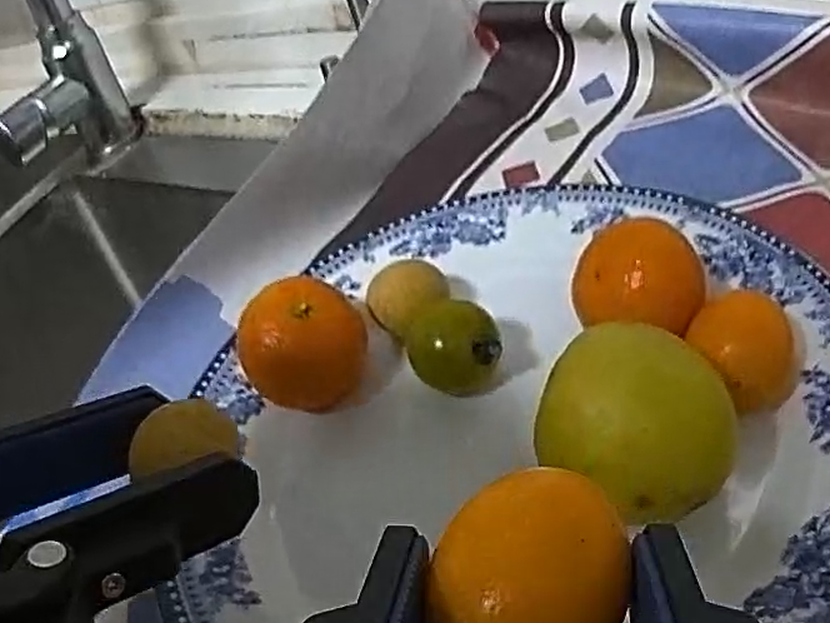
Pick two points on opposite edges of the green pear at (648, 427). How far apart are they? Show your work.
True size ≈ 4.9 cm
Endpoints: (555, 360), (724, 482)
Apparent size = sqrt((724 - 555)^2 + (482 - 360)^2) = 208 px
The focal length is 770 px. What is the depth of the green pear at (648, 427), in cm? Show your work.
Depth = focal length * true size / apparent size = 770 * 4.9 / 208 = 18.1 cm
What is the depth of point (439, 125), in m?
0.36
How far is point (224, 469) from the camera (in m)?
0.14
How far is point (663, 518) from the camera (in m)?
0.18
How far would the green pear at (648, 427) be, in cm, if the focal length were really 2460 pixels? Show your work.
Depth = focal length * true size / apparent size = 2460 * 4.9 / 208 = 58.0 cm
